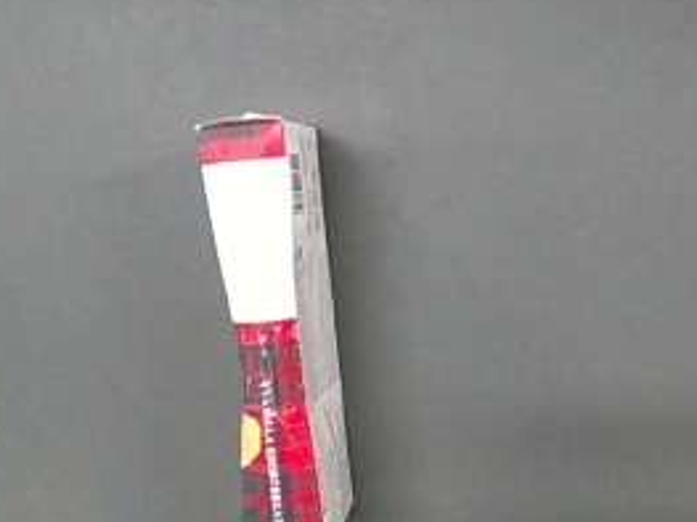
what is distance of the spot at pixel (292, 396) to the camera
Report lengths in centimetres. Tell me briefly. Relative to the camera, the spot at pixel (292, 396) sits at a depth of 48.2 centimetres.
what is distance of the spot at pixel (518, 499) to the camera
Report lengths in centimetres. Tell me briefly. Relative to the camera, the spot at pixel (518, 499) sits at a depth of 53.8 centimetres.
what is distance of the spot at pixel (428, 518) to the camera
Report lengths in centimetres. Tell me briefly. Relative to the camera, the spot at pixel (428, 518) sits at a depth of 54.5 centimetres.
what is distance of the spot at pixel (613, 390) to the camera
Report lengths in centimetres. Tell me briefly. Relative to the camera, the spot at pixel (613, 390) sits at a depth of 52.6 centimetres.
